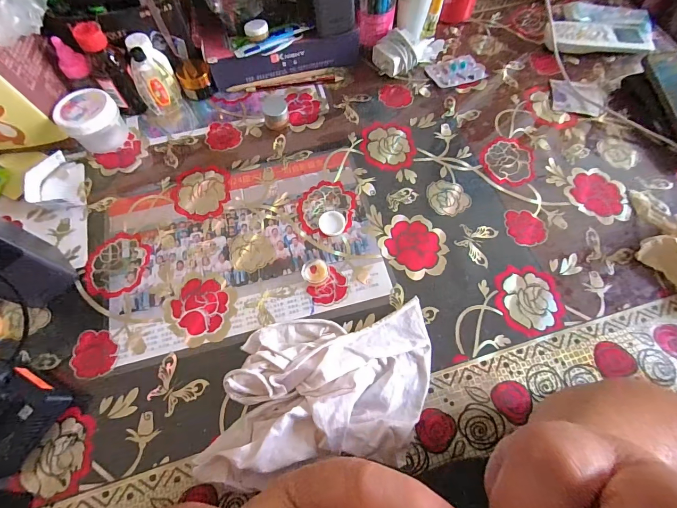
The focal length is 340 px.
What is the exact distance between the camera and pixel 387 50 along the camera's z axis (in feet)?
1.52

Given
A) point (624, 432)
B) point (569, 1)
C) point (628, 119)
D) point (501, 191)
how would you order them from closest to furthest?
point (624, 432), point (501, 191), point (628, 119), point (569, 1)

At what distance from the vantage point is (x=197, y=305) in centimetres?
36.1

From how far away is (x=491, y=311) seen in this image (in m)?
0.36

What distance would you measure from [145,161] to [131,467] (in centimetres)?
34.6

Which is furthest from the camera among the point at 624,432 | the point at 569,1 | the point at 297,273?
the point at 569,1

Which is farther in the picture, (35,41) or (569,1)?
(569,1)

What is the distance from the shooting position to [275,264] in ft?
1.25

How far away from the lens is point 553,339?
1.141 ft

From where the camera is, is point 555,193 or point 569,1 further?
point 569,1

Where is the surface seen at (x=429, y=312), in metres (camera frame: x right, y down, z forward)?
(0.097, 0.063, 0.358)

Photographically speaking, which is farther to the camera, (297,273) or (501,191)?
(501,191)

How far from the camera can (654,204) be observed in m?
0.41

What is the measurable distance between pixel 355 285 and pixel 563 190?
29.2 centimetres

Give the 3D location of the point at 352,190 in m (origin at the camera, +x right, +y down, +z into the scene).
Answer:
(0.017, -0.079, 0.418)

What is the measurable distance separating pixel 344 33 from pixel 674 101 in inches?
17.21

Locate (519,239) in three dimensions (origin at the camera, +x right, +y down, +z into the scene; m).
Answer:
(0.211, -0.016, 0.392)

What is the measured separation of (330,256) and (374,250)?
5.2 cm

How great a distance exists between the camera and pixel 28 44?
37.7cm

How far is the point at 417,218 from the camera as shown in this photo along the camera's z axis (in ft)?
1.32

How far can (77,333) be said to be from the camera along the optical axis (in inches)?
13.89

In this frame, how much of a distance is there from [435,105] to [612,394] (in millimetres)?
394

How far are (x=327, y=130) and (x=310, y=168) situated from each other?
0.212ft
